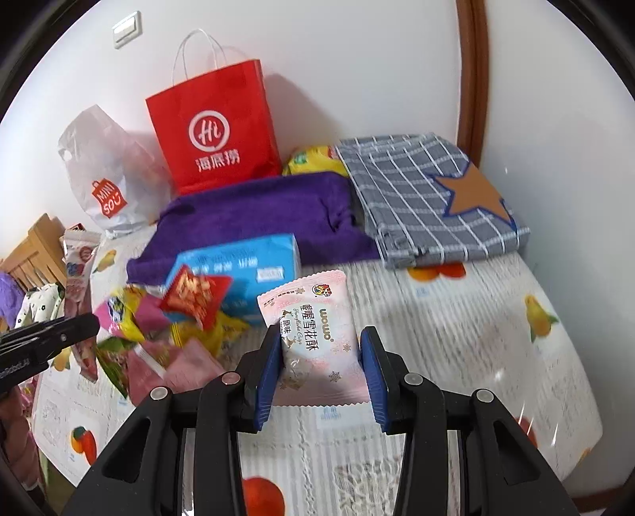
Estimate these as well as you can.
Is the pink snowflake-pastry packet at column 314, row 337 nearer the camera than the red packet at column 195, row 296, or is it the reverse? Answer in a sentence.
Looking at the pink snowflake-pastry packet at column 314, row 337 and the red packet at column 195, row 296, what sits nearer the lens is the pink snowflake-pastry packet.
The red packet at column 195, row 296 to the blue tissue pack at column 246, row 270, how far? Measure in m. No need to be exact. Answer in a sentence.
The straight-line distance between the red packet at column 195, row 296 and the blue tissue pack at column 246, row 270 is 0.06 m.
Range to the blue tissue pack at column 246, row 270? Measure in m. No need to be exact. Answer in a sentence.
The distance from the camera to the blue tissue pack at column 246, row 270 is 0.24 m.
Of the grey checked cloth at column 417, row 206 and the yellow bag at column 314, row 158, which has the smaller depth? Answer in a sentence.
Between the grey checked cloth at column 417, row 206 and the yellow bag at column 314, row 158, the one that comes first in depth is the grey checked cloth.
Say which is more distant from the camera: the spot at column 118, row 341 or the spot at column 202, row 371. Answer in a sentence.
In this photo, of the spot at column 118, row 341 and the spot at column 202, row 371, the more distant one is the spot at column 118, row 341.
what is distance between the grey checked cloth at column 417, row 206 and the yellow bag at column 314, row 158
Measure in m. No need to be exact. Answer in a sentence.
The grey checked cloth at column 417, row 206 and the yellow bag at column 314, row 158 sit about 0.24 m from each other.
